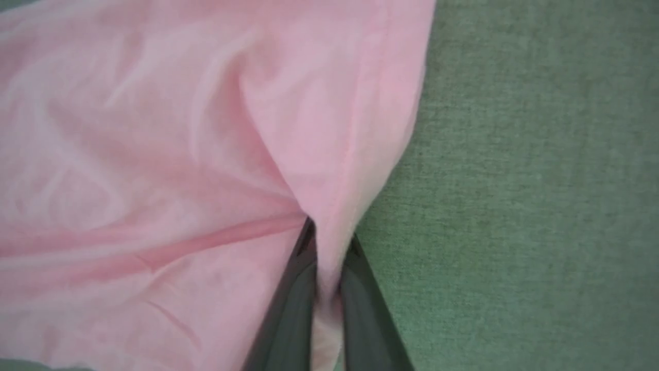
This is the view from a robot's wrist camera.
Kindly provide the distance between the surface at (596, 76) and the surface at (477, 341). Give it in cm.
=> They're about 11.4 centimeters apart.
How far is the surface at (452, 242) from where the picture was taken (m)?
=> It's roughly 0.097 meters from the lens.
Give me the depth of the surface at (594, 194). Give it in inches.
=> Around 3.7 inches.
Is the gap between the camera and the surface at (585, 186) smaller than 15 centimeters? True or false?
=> true
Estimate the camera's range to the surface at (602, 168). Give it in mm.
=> That's 93 millimeters.
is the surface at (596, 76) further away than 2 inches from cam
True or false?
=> true
